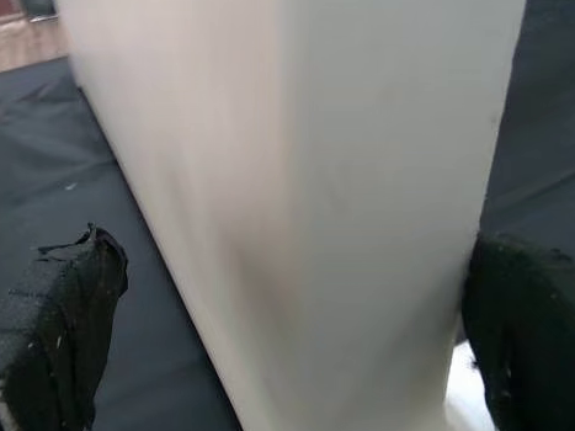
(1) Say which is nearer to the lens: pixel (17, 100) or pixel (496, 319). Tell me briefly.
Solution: Pixel (496, 319) sits closer.
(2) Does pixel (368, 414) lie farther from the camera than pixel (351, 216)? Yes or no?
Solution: yes
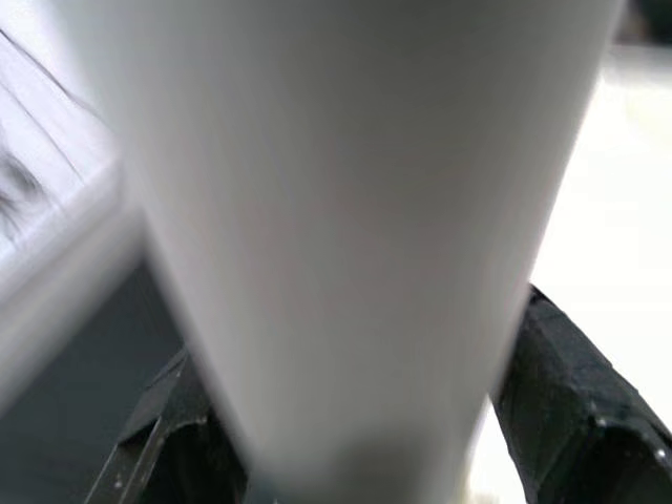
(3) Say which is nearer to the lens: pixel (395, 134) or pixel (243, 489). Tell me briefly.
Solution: Pixel (395, 134) sits closer.
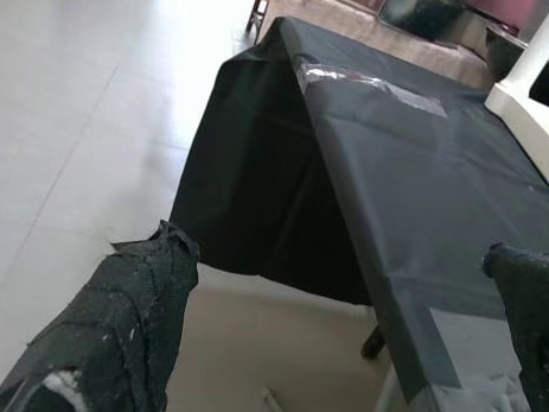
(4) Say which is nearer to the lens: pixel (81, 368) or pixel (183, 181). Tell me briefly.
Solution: Pixel (81, 368) sits closer.
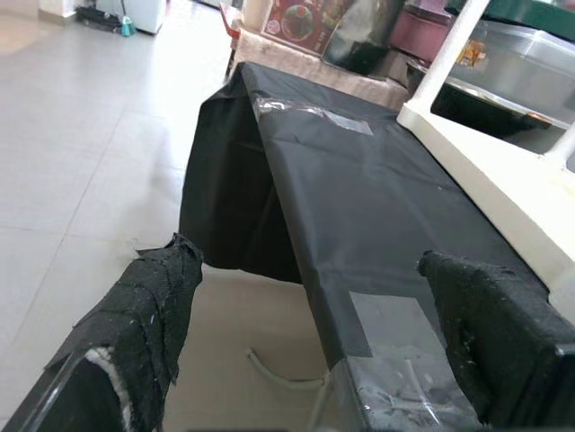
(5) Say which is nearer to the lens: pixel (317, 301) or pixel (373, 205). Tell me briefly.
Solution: Pixel (317, 301) sits closer.
